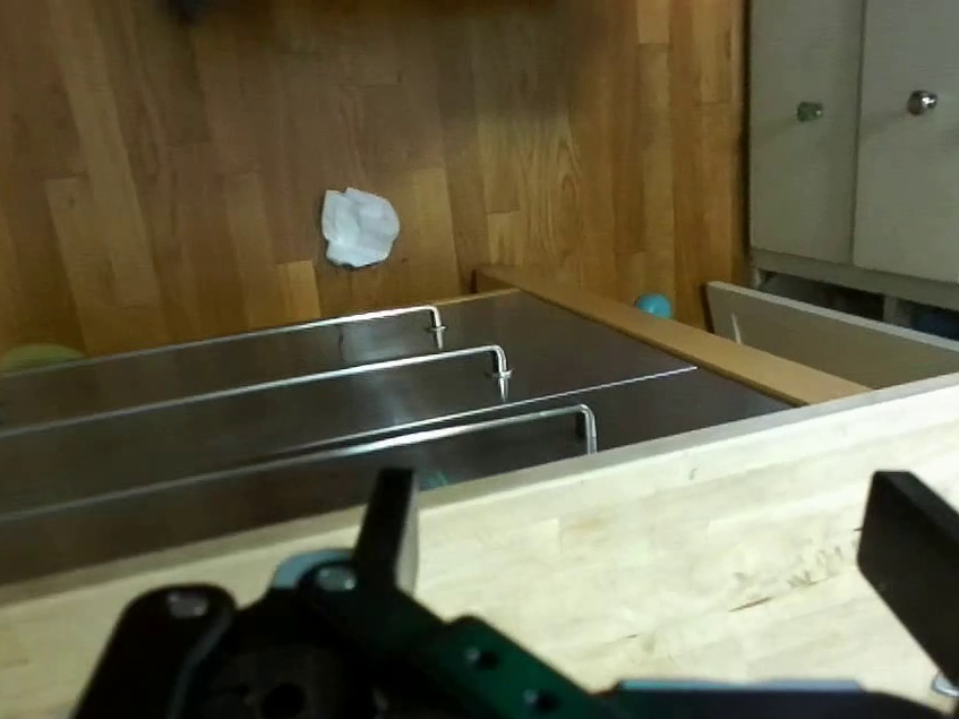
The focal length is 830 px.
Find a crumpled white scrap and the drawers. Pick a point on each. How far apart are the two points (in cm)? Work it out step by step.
Crumpled white scrap: at (358, 230), depth ≈ 123.7 cm
Drawers: at (237, 510), depth ≈ 50.3 cm
Offset across the image ≈ 33.0 cm
Depth offset = 123.7 - 50.3 = 73.4 cm
Straight-line distance = √(offset across the image² + depth offset²) = √(33.0² + 73.4²) = 80.5 cm
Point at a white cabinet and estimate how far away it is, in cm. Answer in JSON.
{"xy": [915, 170], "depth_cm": 106.2}
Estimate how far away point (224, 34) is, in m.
1.14
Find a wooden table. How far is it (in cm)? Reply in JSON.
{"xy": [611, 590], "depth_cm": 50.0}
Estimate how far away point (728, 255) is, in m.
1.47
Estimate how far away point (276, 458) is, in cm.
60.7
